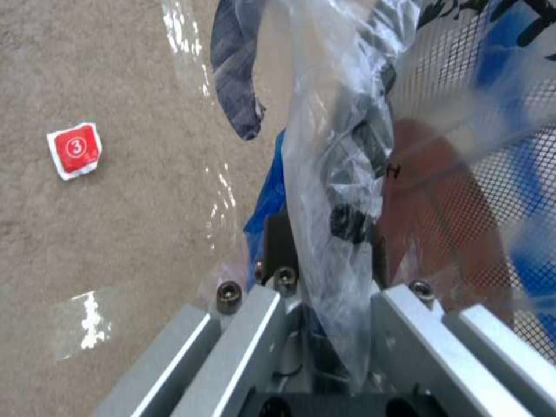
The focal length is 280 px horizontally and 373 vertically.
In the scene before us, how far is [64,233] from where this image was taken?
0.964 ft

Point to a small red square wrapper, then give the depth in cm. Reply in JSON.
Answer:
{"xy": [76, 150], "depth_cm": 30.8}

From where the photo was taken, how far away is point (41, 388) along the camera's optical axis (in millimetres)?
262

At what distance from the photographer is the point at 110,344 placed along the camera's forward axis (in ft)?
0.942

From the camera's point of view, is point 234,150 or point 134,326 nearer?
point 134,326

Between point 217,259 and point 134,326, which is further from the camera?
point 217,259

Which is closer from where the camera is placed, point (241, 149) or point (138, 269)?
point (138, 269)

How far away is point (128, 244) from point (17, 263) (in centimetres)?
9.9

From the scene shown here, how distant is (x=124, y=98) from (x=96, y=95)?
0.097 feet

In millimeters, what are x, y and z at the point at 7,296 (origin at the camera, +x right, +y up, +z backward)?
(-258, -64, -268)

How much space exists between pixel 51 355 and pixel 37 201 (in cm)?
11.8

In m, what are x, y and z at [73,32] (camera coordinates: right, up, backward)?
(-0.248, 0.159, -0.339)

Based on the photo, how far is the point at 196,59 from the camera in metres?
0.388

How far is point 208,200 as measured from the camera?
0.353 meters

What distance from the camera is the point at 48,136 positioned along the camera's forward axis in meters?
0.306

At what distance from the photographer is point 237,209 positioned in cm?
36.3

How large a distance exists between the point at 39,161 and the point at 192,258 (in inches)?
7.03

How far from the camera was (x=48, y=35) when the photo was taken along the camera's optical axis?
0.329 meters
